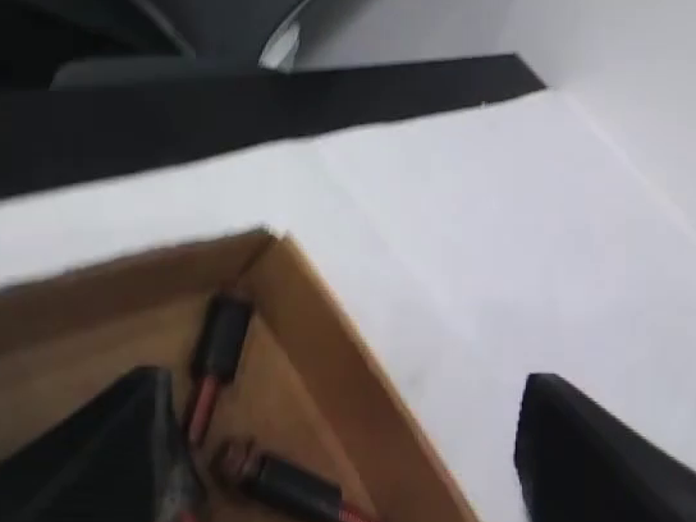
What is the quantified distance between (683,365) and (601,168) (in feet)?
0.691

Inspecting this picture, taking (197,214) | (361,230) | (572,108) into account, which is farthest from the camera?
(572,108)

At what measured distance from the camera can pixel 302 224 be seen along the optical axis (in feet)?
1.144

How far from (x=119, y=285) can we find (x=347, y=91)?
27.2 centimetres

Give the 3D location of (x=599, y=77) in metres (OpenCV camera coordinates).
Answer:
(0.255, -0.187, 0.645)

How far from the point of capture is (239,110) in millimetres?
381

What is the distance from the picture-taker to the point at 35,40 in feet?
2.419

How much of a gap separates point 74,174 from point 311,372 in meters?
0.142

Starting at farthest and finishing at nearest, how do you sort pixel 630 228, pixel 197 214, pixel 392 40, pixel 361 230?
pixel 392 40 > pixel 630 228 > pixel 361 230 > pixel 197 214

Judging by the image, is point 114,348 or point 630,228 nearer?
point 114,348

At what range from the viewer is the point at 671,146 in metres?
0.621

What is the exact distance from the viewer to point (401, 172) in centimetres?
43.0

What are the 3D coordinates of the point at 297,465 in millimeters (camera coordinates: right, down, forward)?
(-21, 84, 263)

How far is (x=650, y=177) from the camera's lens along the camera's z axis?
64.0cm

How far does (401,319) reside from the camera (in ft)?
1.140

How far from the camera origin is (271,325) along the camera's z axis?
287 mm

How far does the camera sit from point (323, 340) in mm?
271

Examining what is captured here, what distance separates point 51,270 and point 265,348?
95mm

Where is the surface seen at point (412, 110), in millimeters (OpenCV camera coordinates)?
(50, -117, 491)

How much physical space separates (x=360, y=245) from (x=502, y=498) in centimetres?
15.1

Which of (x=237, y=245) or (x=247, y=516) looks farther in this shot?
(x=237, y=245)

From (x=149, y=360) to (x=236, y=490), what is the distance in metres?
0.061

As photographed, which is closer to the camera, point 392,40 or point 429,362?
point 429,362
